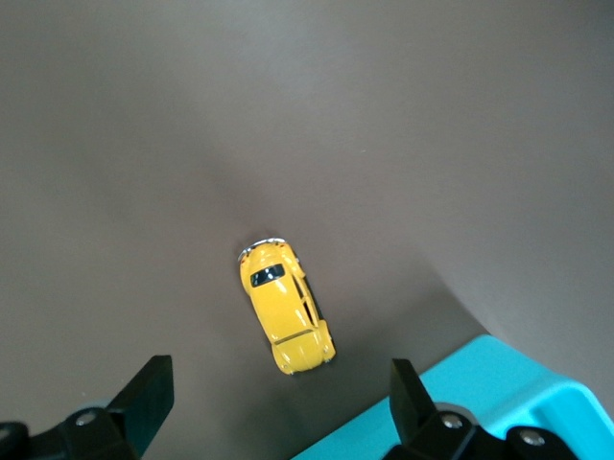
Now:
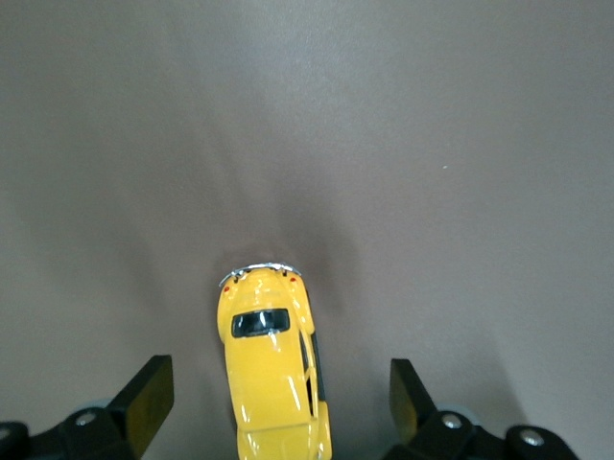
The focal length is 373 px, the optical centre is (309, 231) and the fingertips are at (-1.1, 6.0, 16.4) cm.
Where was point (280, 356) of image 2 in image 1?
[283, 292]
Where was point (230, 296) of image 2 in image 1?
[246, 265]
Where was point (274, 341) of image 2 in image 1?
[278, 284]
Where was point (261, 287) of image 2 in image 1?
[264, 255]
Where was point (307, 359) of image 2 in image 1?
[301, 291]
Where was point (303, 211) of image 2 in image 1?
[279, 201]
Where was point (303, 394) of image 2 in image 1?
[303, 312]
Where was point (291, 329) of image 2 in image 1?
[286, 274]
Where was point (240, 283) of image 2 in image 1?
[250, 255]
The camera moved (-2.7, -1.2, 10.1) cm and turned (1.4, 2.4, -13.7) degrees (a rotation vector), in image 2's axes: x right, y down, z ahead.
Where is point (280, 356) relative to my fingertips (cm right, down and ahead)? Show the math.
In image 1: (283, 292)
Lens distortion: small
Corrected for the turn = (283, 292) rotated by (-1.4, -2.4, 13.7) degrees = (252, 292)
Disparity in y = 292 - 356 = -64 px
Pixels from centre = 292 - 231 = 61 px
Depth = (focal length * move down - pixels from centre * move ahead) / disparity = (373 * (-1.2) - 61 * 10.1) / (-64) = (-447.6 - 616.1) / (-64) = -1063.7 / (-64) = 16.6 cm
Right of the camera = (x - centre x) * depth / focal length = (280 - 309) * 16.6 / 373 = -1.3 cm
Down from the camera = (y - centre y) * depth / focal length = (356 - 231) * 16.6 / 373 = 5.6 cm
From the fingertips = (right, down, depth) - fingertips = (-1.3, 5.6, 16.6) - (-1.1, 6.0, 16.4) = (-0.2, -0.4, 0.2) cm
Between the fingers? yes
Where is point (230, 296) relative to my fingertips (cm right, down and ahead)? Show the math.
In image 1: (246, 265)
Lens distortion: small
Corrected for the turn = (246, 265) rotated by (-1.4, -2.4, 13.7) degrees = (222, 257)
Disparity in y = 257 - 296 = -39 px
Pixels from centre = 257 - 231 = 26 px
Depth = (focal length * move down - pixels from centre * move ahead) / disparity = (373 * (-1.2) - 26 * 10.1) / (-39) = (-447.6 - 262.6) / (-39) = -710.2 / (-39) = 18.2 cm
Right of the camera = (x - centre x) * depth / focal length = (230 - 309) * 18.2 / 373 = -3.9 cm
Down from the camera = (y - centre y) * depth / focal length = (296 - 231) * 18.2 / 373 = 3.2 cm
From the fingertips = (right, down, depth) - fingertips = (-3.9, 3.2, 18.2) - (-1.1, 6.0, 16.4) = (-2.8, -2.8, 1.8) cm
Between the fingers? no
